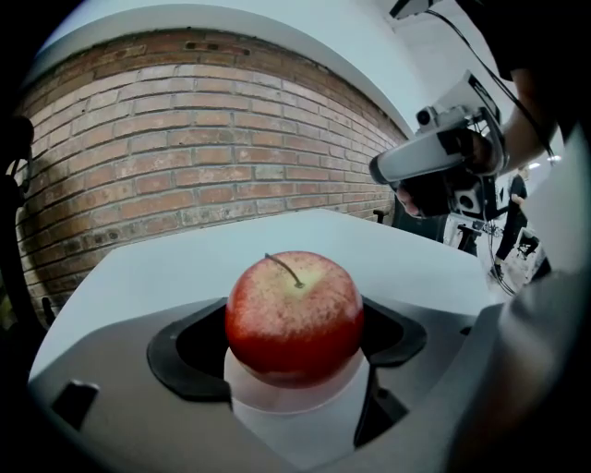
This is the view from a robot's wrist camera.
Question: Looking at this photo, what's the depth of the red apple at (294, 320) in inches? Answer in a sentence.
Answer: I'd say 2.6 inches.

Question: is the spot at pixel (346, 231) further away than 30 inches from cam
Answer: No

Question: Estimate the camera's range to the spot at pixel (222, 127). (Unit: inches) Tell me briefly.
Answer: 12.5 inches from the camera.

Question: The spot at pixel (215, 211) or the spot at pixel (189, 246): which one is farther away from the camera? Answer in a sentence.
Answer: The spot at pixel (215, 211) is the more distant one.

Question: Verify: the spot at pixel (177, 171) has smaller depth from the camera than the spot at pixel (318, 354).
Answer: No

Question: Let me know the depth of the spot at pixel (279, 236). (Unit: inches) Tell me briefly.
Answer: 13.2 inches from the camera.

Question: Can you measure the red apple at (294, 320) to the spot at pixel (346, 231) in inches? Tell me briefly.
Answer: Looks like 13.0 inches.

